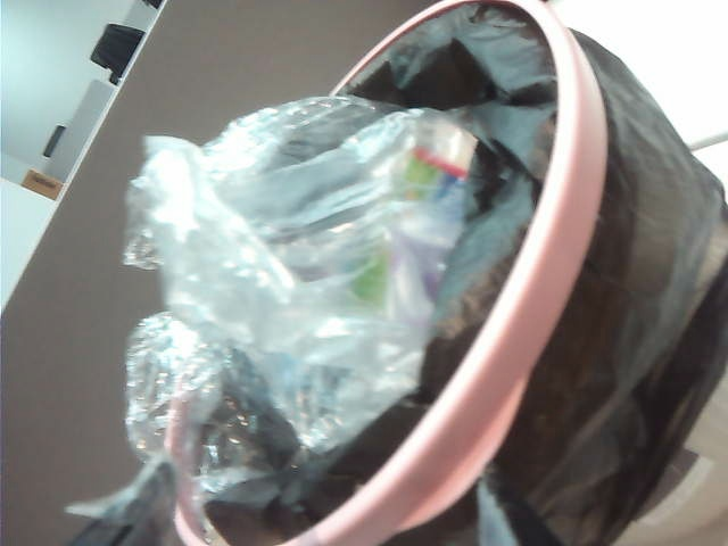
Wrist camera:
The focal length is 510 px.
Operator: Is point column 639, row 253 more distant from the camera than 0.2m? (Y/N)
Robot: N
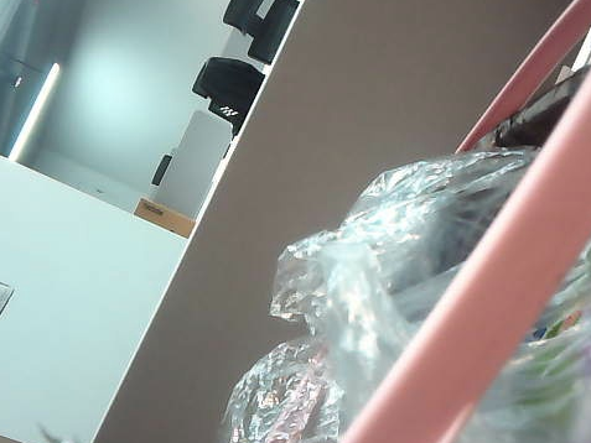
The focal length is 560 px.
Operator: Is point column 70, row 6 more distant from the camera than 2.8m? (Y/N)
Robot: Y
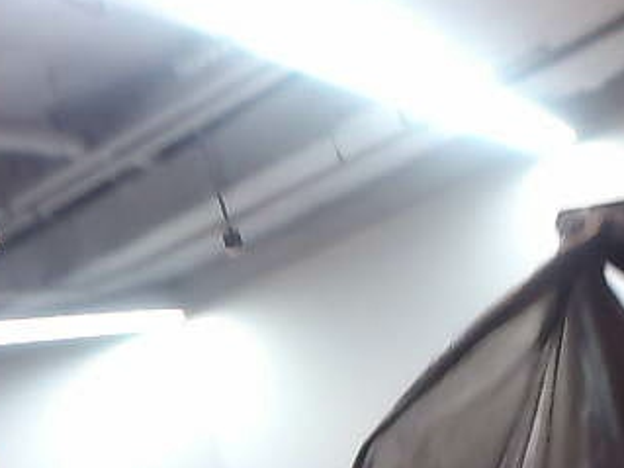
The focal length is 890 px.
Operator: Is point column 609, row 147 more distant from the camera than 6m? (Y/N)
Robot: N
